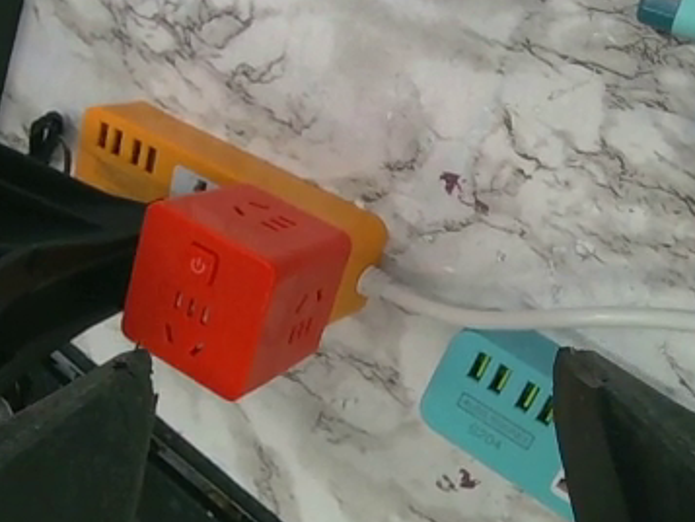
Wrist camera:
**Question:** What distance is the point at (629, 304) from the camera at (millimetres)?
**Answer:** ~294mm

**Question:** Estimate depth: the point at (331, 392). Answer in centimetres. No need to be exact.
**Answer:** ~38cm

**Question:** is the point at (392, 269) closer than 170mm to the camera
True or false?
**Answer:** false

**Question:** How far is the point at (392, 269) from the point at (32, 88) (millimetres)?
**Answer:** ~240mm

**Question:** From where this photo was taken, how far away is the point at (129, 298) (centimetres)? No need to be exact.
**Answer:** ~30cm

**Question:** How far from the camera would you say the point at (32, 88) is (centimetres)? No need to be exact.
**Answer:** ~44cm

